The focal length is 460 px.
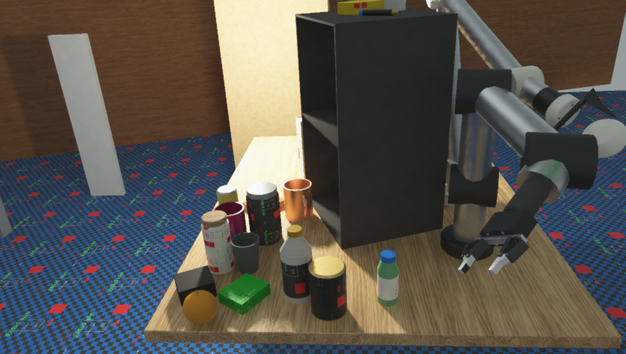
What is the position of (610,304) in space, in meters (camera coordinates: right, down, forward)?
(1.328, 0.571, 2.058)

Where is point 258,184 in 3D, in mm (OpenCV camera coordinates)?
(-139, 18, 1181)

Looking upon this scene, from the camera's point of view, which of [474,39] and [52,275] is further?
[52,275]

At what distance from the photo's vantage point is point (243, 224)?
1.138 m

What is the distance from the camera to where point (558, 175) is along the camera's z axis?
746 mm

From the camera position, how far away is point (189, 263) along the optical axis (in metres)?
1.129

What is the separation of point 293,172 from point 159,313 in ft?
2.492

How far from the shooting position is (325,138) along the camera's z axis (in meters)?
1.367

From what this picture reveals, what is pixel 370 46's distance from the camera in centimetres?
97.3

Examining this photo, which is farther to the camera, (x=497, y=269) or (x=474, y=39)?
(x=474, y=39)

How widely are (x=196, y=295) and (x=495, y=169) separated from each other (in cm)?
69.4

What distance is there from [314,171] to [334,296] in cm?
56.6

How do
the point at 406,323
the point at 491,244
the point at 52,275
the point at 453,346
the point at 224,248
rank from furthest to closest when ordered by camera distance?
the point at 52,275 → the point at 453,346 → the point at 224,248 → the point at 406,323 → the point at 491,244

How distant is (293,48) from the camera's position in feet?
7.316

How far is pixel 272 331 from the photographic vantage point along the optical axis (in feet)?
2.950

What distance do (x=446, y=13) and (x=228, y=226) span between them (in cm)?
67.9

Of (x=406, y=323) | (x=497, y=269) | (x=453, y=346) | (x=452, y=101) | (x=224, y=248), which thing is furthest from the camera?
(x=453, y=346)

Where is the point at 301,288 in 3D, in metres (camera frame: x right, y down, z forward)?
(-0.024, 0.231, 0.954)

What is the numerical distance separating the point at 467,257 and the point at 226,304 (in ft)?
1.670

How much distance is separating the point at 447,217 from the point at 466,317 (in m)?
0.402

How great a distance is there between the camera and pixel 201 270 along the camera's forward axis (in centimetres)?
103.4

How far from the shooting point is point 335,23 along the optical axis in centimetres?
94.7
